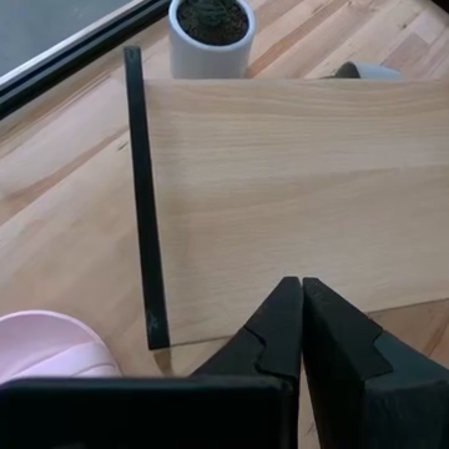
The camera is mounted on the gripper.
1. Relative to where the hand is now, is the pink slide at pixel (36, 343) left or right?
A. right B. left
B.
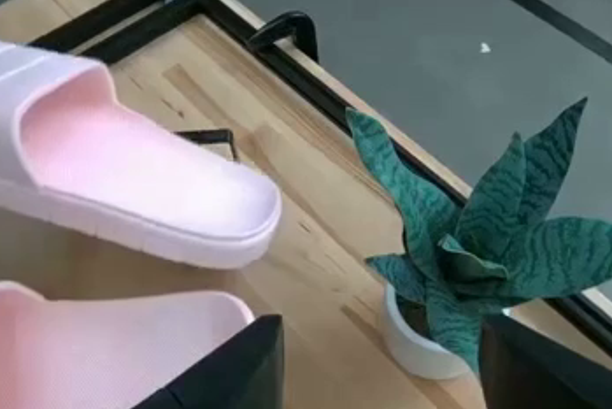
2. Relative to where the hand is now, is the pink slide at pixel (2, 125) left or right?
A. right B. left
B.
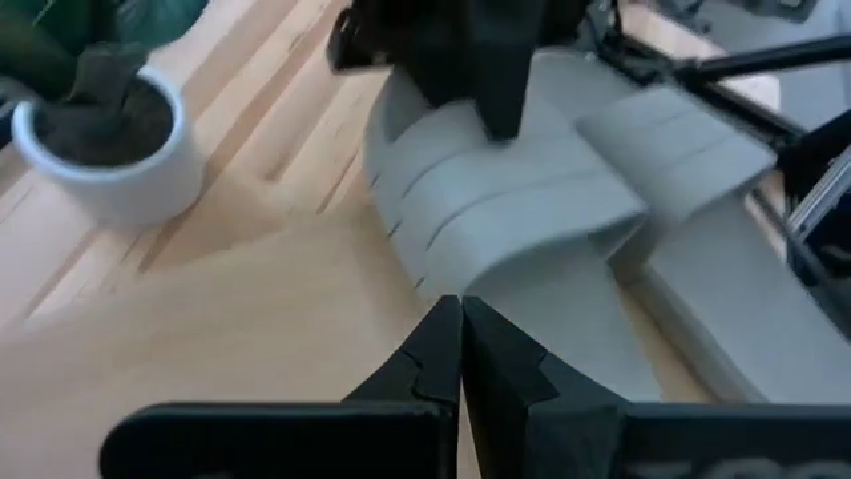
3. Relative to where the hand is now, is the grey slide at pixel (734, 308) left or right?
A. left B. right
B.
